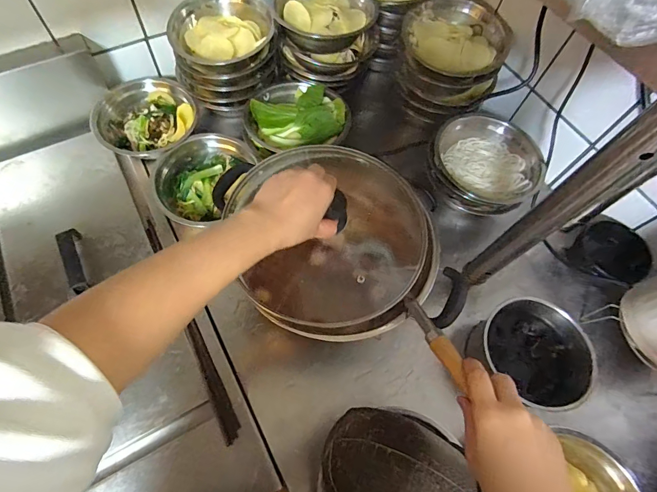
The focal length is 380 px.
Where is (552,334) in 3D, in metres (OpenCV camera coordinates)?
(0.329, 0.131, 0.587)

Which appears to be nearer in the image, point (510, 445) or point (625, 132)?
point (510, 445)

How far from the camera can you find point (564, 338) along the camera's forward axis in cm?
57.9

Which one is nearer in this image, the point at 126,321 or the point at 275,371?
the point at 126,321

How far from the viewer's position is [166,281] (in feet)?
0.88

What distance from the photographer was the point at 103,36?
0.69 m

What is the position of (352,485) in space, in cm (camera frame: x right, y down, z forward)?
(2.3, 24.2, 39.2)

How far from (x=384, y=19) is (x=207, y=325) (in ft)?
2.30

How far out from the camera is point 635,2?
28.5cm

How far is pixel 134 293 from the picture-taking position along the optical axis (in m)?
0.25

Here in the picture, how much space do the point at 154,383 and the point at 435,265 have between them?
0.44m

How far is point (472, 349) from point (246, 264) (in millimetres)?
446

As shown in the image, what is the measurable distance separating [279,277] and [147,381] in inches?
10.05

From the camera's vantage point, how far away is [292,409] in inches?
22.14

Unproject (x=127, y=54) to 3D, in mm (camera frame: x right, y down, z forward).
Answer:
(-402, -382, 725)

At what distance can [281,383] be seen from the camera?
0.58m

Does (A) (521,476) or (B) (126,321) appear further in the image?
(A) (521,476)

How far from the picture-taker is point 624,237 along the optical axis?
699 mm

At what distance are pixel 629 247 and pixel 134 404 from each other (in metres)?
0.85

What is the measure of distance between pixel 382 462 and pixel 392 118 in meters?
0.64

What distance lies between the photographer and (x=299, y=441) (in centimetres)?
54.4

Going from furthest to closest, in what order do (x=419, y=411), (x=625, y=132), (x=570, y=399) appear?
(x=419, y=411)
(x=570, y=399)
(x=625, y=132)

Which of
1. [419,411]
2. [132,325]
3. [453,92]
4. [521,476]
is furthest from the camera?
[453,92]
